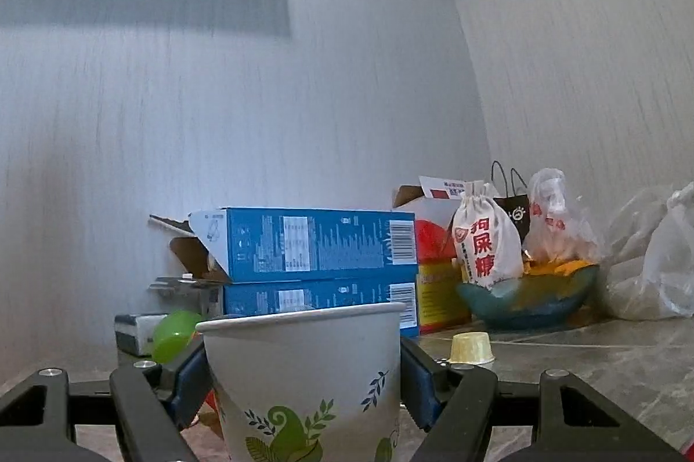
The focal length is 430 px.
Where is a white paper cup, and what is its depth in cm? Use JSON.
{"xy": [306, 386], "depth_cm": 10.9}
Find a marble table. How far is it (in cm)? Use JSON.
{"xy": [651, 374], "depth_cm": 23.3}
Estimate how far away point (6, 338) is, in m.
0.644
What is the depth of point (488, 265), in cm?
58.5
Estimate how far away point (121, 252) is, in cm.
75.7
